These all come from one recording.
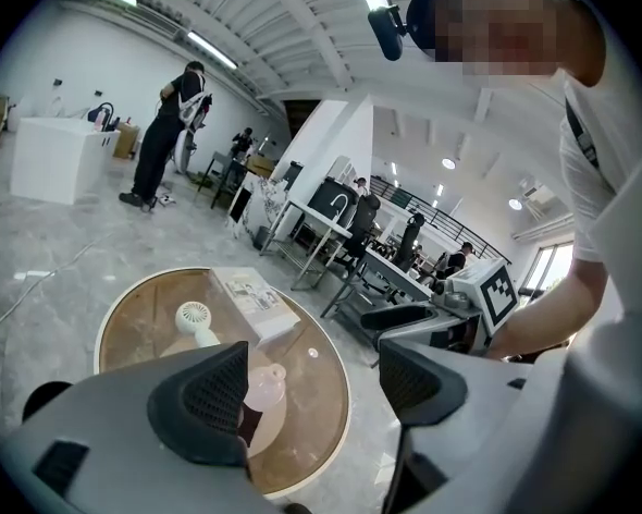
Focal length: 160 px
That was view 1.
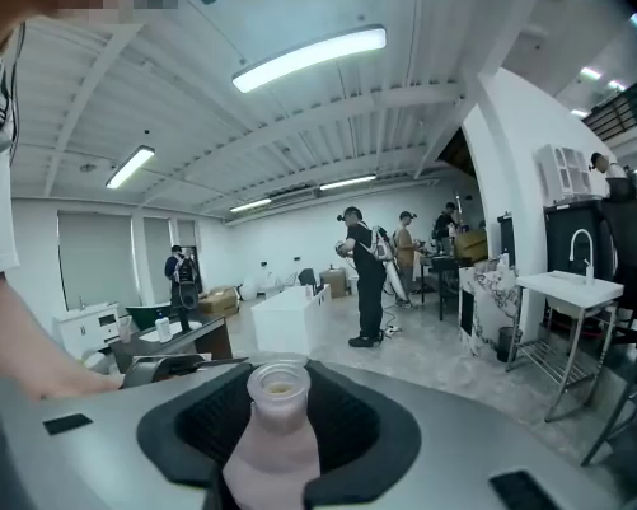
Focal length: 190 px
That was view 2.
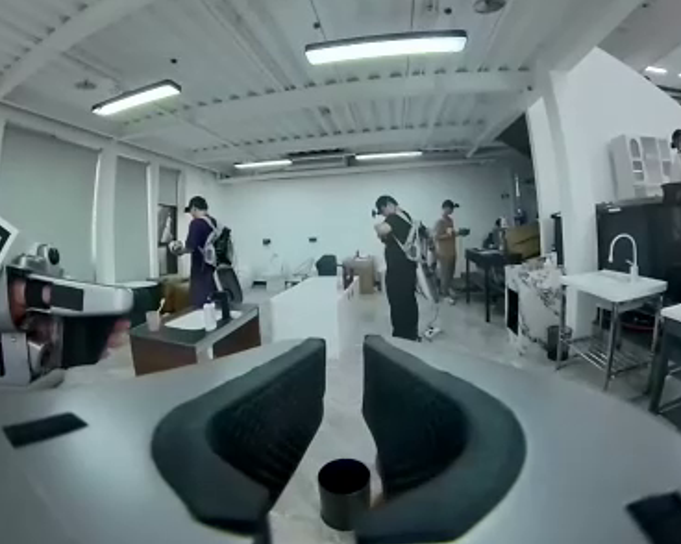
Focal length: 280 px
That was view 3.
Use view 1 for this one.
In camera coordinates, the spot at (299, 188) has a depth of 2.10 m.
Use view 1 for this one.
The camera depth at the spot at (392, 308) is 0.22 m.
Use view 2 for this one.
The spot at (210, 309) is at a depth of 3.56 m.
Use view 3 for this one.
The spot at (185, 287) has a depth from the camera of 4.30 m.
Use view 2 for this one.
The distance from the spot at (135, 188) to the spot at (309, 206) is 4.09 m.
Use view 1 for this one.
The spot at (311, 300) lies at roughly 1.71 m from the camera.
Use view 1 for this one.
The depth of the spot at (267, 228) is 2.19 m.
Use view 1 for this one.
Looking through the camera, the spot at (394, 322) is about 0.22 m away.
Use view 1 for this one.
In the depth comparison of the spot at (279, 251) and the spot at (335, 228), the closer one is the spot at (335, 228).
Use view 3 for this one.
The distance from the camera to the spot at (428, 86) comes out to 2.46 m.
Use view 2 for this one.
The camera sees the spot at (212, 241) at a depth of 5.12 m.
